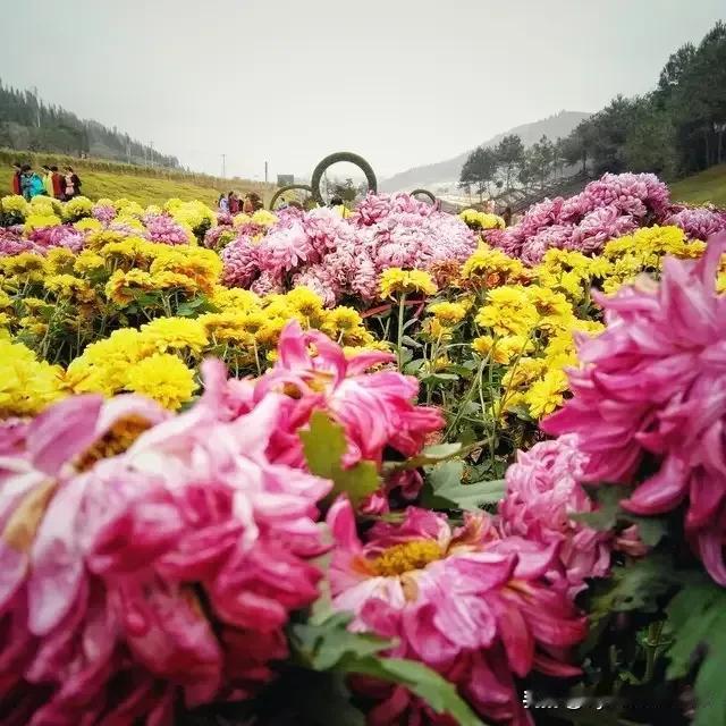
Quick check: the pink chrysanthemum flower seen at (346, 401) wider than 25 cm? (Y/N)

N

